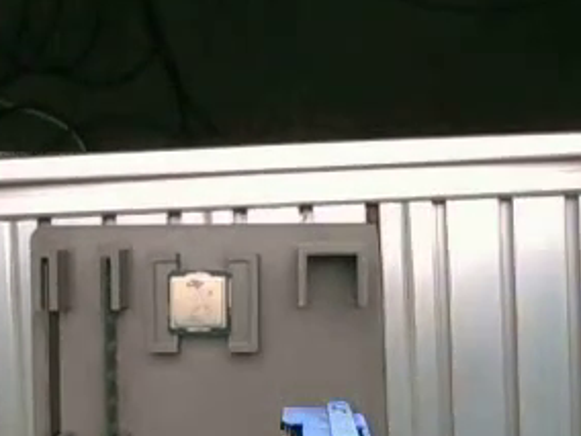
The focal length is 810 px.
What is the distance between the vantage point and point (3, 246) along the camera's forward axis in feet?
1.63

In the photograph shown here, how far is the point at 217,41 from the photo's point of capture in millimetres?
1353

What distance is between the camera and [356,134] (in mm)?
1343

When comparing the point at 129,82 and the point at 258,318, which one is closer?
the point at 258,318

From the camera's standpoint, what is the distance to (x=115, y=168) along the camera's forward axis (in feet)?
1.63

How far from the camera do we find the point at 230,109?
1.35 m

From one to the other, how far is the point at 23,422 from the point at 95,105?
931mm

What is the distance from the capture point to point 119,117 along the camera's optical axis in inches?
53.18

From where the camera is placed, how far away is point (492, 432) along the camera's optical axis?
1.582 feet

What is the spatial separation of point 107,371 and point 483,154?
259mm

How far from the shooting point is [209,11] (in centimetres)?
135.7

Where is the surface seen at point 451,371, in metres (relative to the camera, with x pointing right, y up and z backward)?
(0.098, -0.093, -0.485)

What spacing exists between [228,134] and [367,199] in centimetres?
87.3

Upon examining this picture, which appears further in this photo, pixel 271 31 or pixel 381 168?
pixel 271 31

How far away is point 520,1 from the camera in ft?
4.43

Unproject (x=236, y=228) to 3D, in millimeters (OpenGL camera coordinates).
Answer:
(-32, -7, -487)

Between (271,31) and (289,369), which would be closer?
(289,369)

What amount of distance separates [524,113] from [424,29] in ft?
0.70

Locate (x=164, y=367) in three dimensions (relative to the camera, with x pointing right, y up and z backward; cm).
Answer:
(-7.6, -9.0, -48.1)

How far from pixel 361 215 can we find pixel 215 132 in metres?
0.88

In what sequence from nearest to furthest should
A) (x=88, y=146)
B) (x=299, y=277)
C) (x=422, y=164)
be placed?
1. (x=299, y=277)
2. (x=422, y=164)
3. (x=88, y=146)

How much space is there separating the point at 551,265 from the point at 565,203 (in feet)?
0.12

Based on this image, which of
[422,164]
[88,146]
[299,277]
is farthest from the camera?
[88,146]
